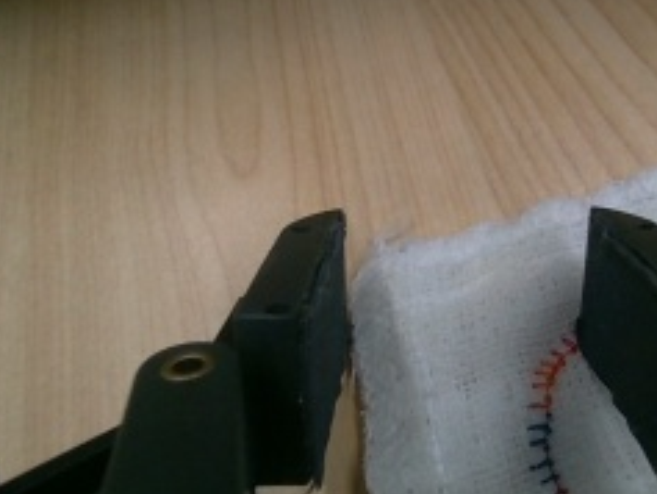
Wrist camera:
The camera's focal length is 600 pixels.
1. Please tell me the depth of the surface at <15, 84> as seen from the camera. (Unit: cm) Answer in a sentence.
From the viewpoint of this photo, the surface at <15, 84> is 14.6 centimetres away.
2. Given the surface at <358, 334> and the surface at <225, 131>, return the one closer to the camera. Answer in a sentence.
Of the surface at <358, 334> and the surface at <225, 131>, the shallower in depth is the surface at <358, 334>.
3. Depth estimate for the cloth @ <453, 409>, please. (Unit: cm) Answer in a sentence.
In this image, the depth of the cloth @ <453, 409> is roughly 10.3 centimetres.
